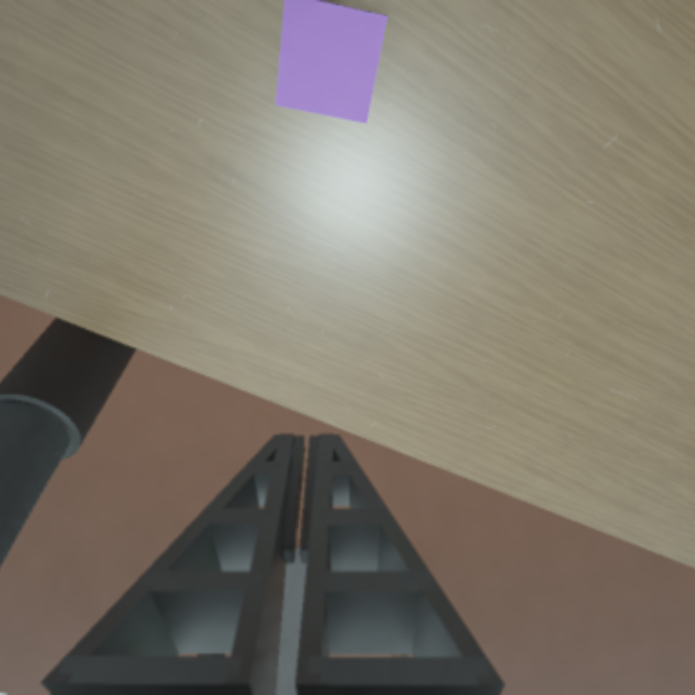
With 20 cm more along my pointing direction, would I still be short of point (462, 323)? Yes.
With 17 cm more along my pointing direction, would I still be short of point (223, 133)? Yes.
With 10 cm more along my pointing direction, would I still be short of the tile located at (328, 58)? Yes.
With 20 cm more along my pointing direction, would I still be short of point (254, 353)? Yes.
